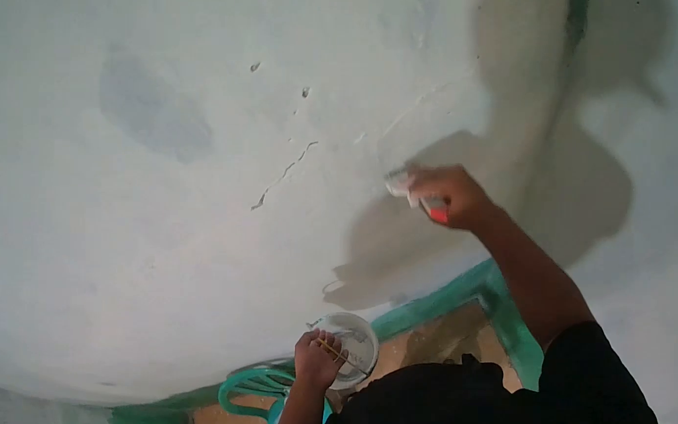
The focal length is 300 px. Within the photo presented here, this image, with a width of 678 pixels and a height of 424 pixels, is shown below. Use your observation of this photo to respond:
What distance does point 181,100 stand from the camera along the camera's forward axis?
264 mm

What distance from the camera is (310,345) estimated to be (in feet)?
1.687

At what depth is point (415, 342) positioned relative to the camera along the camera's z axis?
1.899 metres

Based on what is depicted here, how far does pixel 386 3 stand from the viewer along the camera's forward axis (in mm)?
261

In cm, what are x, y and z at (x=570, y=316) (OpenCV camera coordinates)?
(31.7, 13.1, 30.1)

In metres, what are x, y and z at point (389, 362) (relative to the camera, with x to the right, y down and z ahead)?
(0.312, 0.903, 1.651)

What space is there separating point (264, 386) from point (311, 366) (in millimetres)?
1028

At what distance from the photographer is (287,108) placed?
1.080 ft

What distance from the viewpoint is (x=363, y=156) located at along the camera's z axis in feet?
1.442

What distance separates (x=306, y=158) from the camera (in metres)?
0.401

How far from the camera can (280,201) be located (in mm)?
448

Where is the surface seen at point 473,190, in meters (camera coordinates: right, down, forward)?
(0.176, -0.031, 0.368)

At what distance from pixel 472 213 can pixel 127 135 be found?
0.418 meters

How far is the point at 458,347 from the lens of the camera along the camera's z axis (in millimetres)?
1666

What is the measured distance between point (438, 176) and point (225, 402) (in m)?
1.385
